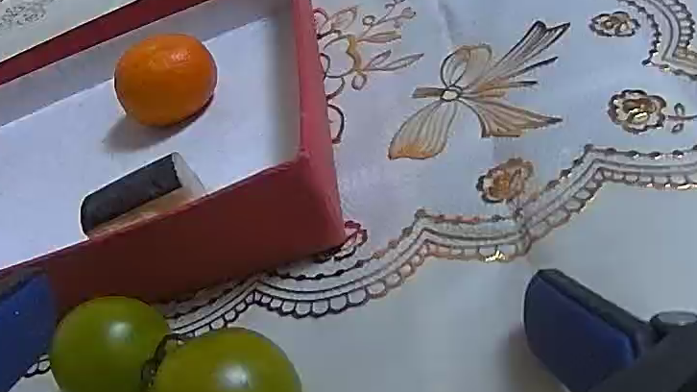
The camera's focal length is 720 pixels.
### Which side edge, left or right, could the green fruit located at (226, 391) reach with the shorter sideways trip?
left

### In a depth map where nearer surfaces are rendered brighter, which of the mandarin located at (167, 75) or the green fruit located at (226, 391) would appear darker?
the mandarin

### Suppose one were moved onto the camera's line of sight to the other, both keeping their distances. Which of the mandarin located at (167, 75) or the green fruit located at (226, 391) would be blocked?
the mandarin

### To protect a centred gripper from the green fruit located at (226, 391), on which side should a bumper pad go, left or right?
left

